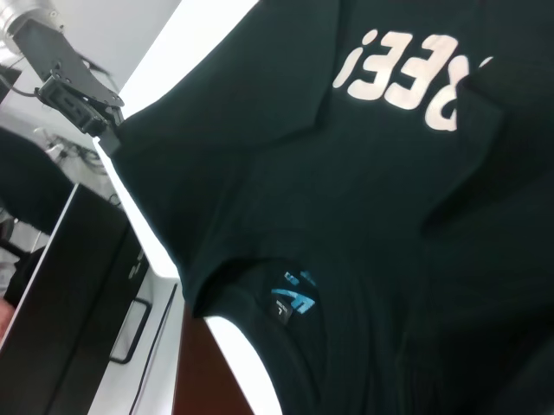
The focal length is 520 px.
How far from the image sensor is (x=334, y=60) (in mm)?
444

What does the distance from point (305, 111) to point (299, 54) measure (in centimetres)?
7.5

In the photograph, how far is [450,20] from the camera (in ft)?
1.25

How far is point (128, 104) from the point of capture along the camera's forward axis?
749 mm

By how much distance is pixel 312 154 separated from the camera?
0.41 metres

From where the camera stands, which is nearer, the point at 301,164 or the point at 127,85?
the point at 301,164

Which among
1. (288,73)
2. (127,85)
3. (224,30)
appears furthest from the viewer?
(127,85)

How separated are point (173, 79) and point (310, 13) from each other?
24.4cm

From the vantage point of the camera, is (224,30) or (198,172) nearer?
(198,172)

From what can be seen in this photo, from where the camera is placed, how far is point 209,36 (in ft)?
2.14

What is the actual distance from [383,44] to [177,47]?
0.38m

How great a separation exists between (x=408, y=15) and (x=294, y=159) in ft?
0.47

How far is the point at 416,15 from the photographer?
0.41 m

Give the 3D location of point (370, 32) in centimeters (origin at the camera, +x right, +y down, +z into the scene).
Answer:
(7.3, -14.5, 43.3)

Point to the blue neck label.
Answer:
(294, 293)

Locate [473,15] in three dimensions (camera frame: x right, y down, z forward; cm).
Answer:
(13.4, -13.5, 36.9)

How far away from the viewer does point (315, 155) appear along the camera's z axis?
408 millimetres

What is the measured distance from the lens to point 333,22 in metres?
0.47
